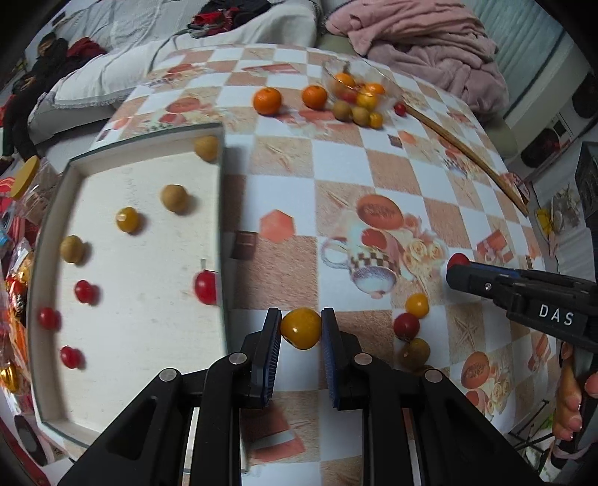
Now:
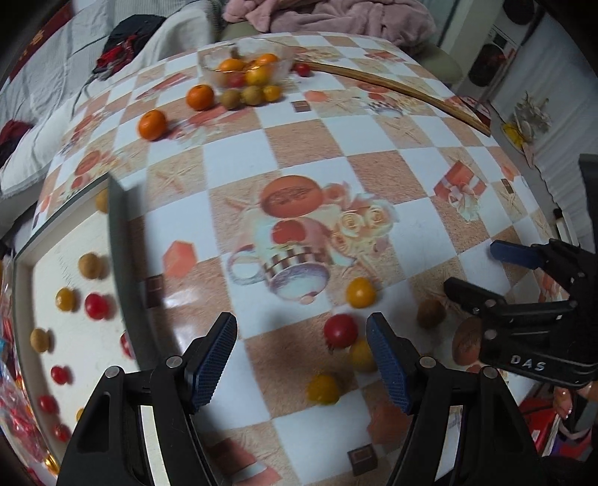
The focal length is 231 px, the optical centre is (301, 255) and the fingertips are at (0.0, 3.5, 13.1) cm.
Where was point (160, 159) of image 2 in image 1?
[268, 134]
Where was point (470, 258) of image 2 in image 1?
[489, 306]
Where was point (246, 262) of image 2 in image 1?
[337, 250]
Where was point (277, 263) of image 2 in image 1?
[361, 259]
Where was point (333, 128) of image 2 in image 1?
[416, 170]
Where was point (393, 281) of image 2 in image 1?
[436, 303]
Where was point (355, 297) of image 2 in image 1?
[415, 306]
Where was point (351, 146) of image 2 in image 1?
[427, 190]
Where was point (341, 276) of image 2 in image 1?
[403, 286]
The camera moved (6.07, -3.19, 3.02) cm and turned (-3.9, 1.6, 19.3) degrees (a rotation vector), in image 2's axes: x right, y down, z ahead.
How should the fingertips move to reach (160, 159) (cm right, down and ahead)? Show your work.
Same point in image 1: (268, 134)
Lens distortion: too large to triangulate
Depth: about 19.7 cm
Right of the camera: about -15.0 cm
Down from the camera: about -10.2 cm
Offset = (right, down, depth) - fingertips = (-15.0, -10.2, 19.7) - (0.0, 3.5, 13.1) = (-15.0, -13.7, 6.6) cm
Between the fingers? no
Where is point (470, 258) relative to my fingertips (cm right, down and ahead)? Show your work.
Same point in image 1: (489, 306)
Lens distortion: too large to triangulate
Depth: about 18.0 cm
Right of the camera: about 16.4 cm
Down from the camera: about 0.3 cm
Offset = (right, down, depth) - fingertips = (16.4, 0.3, 18.0) - (0.0, 3.5, 13.1) = (16.4, -3.2, 4.9) cm
Between the fingers? no
